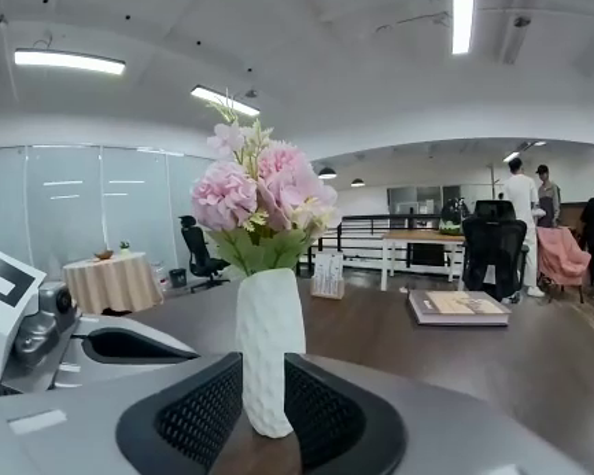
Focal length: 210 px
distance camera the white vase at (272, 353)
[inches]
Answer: 6.5 in
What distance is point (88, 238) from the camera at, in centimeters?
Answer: 197.5 cm
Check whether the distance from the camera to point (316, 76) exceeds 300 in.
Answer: No
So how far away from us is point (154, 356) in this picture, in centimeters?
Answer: 12.9 cm
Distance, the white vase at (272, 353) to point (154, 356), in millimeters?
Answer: 101 mm
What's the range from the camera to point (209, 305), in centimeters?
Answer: 59.6 cm
